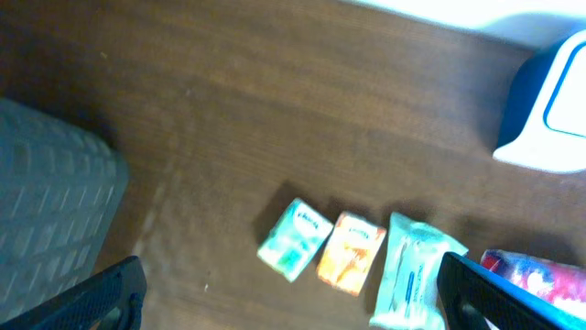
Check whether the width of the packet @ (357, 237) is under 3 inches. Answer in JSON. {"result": true}
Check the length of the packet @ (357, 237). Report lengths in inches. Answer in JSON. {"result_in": 3.2}
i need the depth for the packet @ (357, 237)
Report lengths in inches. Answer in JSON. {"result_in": 13.0}
